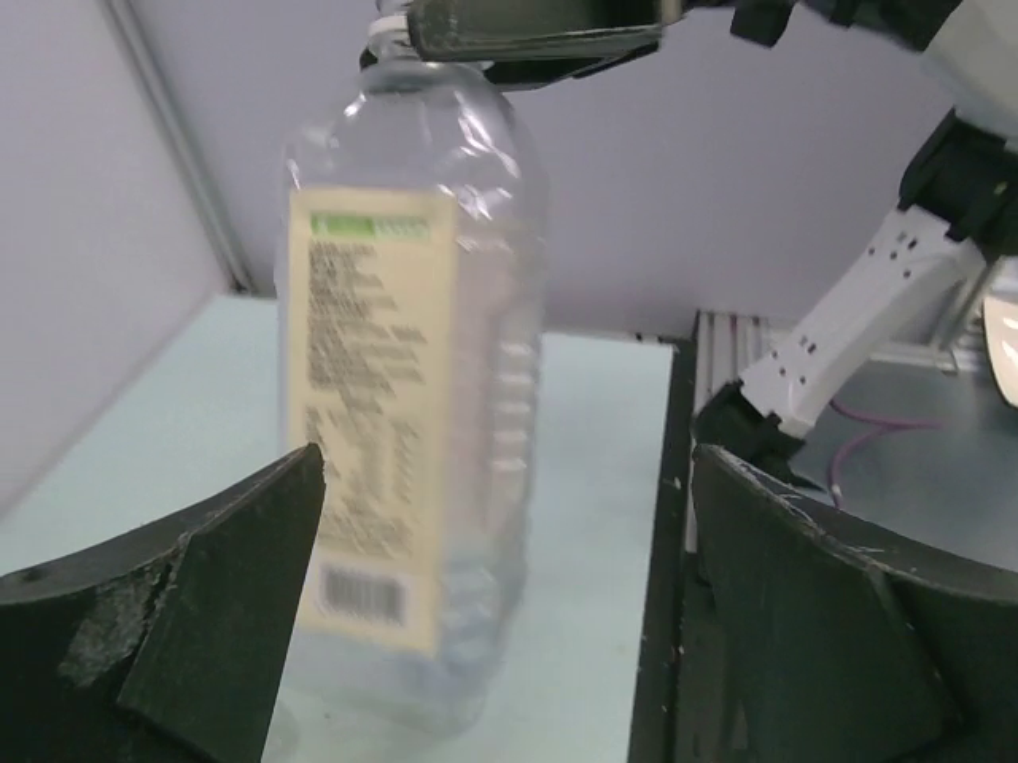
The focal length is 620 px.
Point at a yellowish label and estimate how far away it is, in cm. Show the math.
Pixel: (373, 253)
Edges: (354, 634), (375, 190)
Size in the image = sqrt((375 - 354)^2 + (634 - 190)^2) = 444 px
True size: about 13.7 cm
Distance from the camera = focal length * true size / size in the image = 620 * 13.7 / 444 = 19.1 cm
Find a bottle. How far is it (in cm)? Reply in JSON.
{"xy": [411, 263], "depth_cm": 17.6}
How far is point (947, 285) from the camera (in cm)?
45.5
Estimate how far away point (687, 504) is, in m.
0.647
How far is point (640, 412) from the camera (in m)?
0.741
